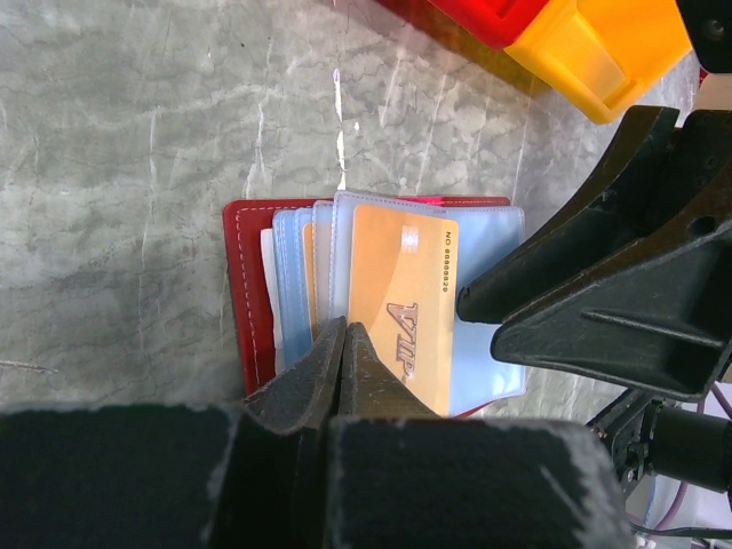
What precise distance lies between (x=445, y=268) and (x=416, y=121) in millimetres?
65

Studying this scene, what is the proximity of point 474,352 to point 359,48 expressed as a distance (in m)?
0.136

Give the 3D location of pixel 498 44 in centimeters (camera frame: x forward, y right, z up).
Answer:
(17.9, 5.4, 9.4)

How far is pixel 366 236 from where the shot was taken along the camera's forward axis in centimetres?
15.6

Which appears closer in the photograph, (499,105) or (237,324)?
(237,324)

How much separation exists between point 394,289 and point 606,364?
84 millimetres

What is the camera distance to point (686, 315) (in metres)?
0.158

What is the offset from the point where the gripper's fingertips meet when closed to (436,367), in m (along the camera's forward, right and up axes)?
(0.035, 0.035, -0.019)

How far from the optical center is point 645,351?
0.165m

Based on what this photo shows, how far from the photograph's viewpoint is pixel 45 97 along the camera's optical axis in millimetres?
103

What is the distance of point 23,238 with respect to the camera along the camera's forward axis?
10.1 centimetres

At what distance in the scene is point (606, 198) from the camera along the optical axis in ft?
0.612

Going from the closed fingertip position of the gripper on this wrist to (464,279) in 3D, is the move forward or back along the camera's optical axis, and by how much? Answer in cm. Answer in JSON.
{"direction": "forward", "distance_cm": 4.9}

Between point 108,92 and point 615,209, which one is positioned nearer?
point 108,92

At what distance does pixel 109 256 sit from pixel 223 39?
0.072 meters

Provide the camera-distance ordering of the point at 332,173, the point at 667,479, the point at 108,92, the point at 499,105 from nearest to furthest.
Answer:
the point at 108,92 < the point at 332,173 < the point at 499,105 < the point at 667,479

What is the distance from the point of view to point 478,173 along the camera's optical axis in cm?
22.6

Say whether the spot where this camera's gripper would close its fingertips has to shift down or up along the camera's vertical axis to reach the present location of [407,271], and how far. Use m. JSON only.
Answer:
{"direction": "up", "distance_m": 0.020}

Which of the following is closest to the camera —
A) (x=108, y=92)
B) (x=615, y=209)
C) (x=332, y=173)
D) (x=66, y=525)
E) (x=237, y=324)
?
(x=66, y=525)

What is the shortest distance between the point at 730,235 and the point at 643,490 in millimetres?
408

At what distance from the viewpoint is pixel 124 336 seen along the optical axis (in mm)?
117

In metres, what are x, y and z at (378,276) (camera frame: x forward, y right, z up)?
(0.161, 0.005, 0.000)

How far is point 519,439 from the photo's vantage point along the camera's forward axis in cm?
3.3

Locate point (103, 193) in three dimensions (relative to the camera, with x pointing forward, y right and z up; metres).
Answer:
(0.112, -0.066, 0.021)

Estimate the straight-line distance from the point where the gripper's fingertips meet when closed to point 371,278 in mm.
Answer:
22

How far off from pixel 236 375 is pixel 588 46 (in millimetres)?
211

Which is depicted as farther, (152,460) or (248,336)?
(248,336)
